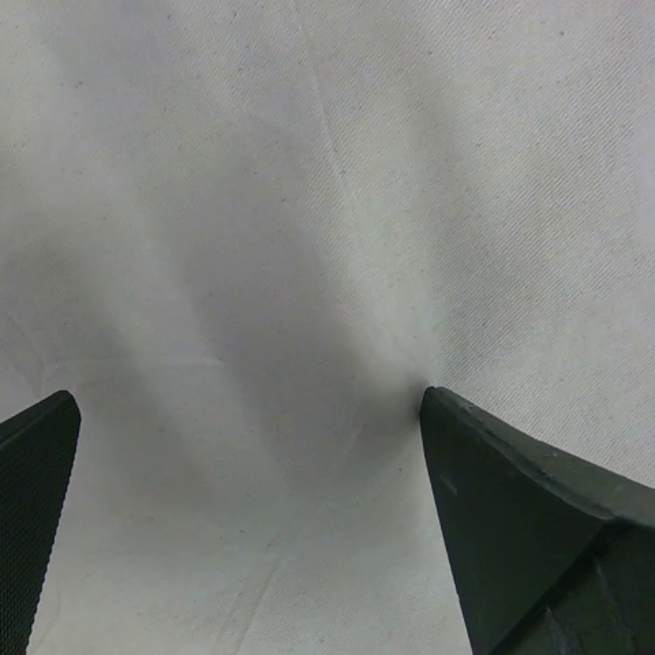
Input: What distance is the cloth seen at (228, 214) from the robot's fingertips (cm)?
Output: 4.7
